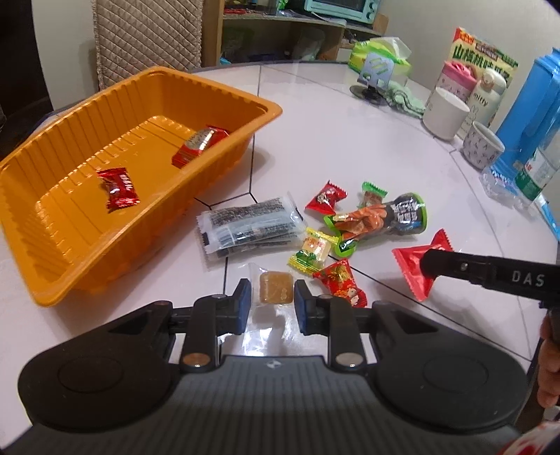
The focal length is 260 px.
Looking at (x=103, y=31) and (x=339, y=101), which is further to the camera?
(x=103, y=31)

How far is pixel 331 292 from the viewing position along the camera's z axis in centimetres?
20.2

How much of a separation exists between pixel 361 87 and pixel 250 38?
97.3cm

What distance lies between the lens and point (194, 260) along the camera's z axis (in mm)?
213

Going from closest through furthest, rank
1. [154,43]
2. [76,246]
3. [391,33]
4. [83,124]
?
[76,246]
[83,124]
[154,43]
[391,33]

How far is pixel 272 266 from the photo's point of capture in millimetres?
221

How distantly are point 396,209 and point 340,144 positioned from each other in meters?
0.149

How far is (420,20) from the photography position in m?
0.820

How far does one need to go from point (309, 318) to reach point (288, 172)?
21.8 cm

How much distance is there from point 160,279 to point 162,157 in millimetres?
151

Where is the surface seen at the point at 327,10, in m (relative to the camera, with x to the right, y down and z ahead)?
(0.250, -0.973, 0.896)

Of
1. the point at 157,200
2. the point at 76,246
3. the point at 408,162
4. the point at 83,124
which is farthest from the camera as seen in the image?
the point at 408,162

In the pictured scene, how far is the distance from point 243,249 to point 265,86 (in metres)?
0.342

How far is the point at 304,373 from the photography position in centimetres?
5.6

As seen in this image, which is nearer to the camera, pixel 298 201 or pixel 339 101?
pixel 298 201

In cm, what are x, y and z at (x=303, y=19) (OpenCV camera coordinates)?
(12.4, -81.9, 82.5)

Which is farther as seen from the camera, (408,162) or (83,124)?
(408,162)

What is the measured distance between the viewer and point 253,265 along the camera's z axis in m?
0.219

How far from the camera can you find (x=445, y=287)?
0.229 meters

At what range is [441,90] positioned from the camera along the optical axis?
40.1 centimetres

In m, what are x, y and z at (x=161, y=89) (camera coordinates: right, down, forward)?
(-0.157, -0.183, 0.306)

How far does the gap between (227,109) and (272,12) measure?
2.849 feet

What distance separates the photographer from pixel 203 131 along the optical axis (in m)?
0.261
